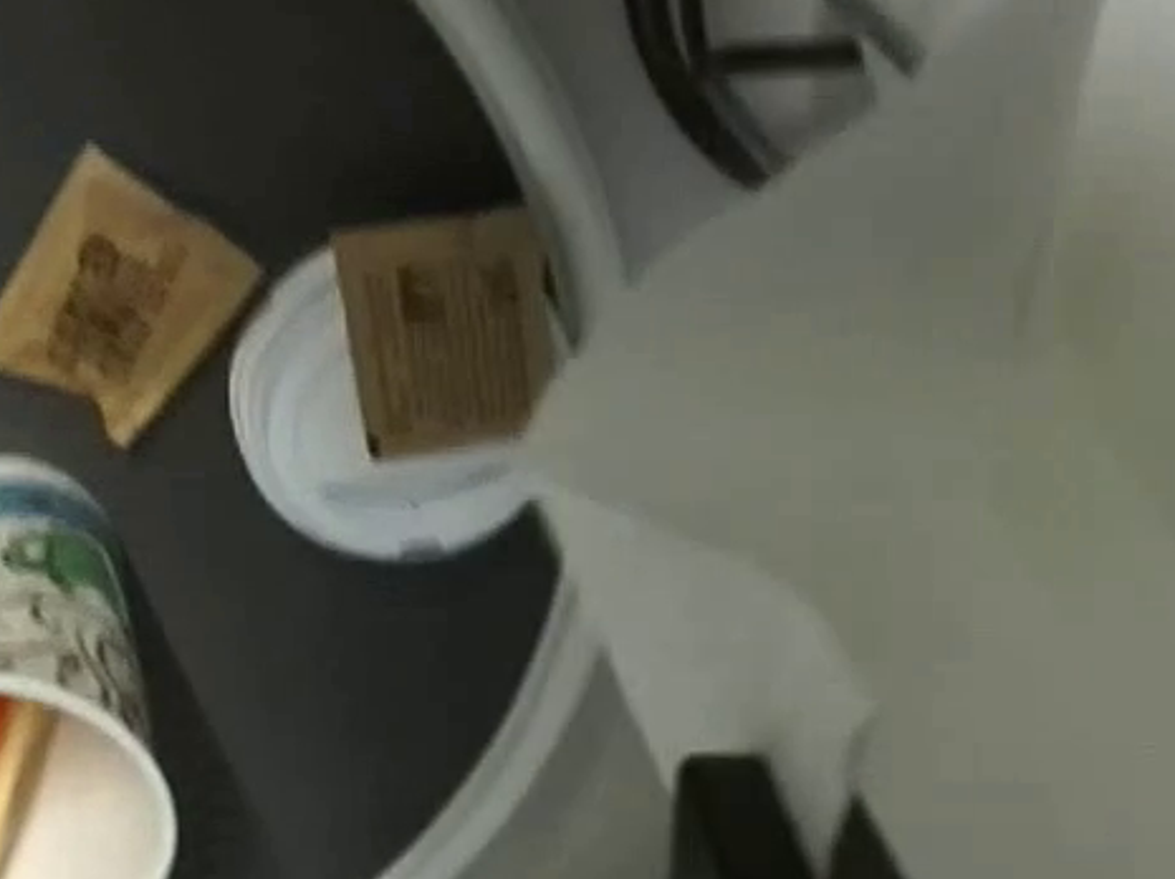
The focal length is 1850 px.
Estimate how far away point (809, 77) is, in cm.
44.6
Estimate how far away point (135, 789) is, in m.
0.436
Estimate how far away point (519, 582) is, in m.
0.530
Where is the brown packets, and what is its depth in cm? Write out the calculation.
Pixel: (117, 296)
Edges: (63, 392), (175, 206)
Size in pixels = sqrt((175 - 63)^2 + (392 - 206)^2) = 217 px
True size ≈ 5.6 cm
Depth = focal length * true size / size in pixels = 1850 * 5.6 / 217 = 47.7 cm
